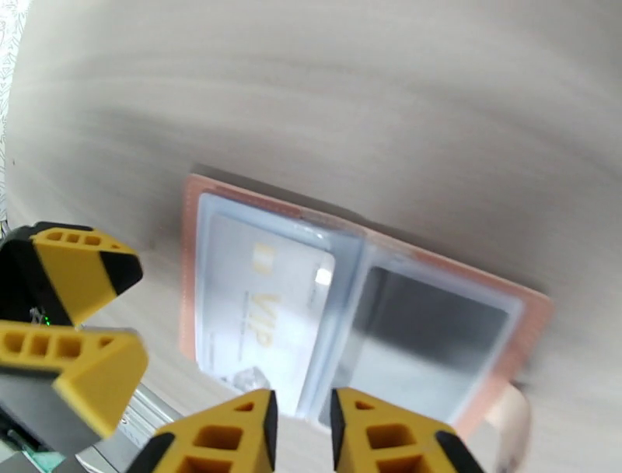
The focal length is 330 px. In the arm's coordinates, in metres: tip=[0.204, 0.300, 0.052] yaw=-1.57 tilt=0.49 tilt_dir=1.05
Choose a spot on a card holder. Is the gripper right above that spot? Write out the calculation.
Card holder: at (413, 327)
Going straight down, the gripper lands at: (349, 354)
Offset right in the image ≈ 0.022 m
Offset up in the image ≈ 0.014 m
Image right, in the arm's axes = (cos(yaw), sin(yaw)) = (cos(-1.57), sin(-1.57)) = (0.001, -1.000)
Image up, in the arm's axes = (-sin(yaw), cos(yaw)) = (1.000, 0.001)
Move = offset right × image right + offset up × image up = 0.022 × (0.001, -1.000) + 0.014 × (1.000, 0.001) = (0.014, -0.022) m
Goal = tip + move = (0.204, 0.300) + (0.014, -0.022) = (0.218, 0.278) m
Distance to move = √(0.014² + (-0.022)²) = 0.026 m
Lined up (within 0.02 m)? 0.026 ≥ 0.02, so no
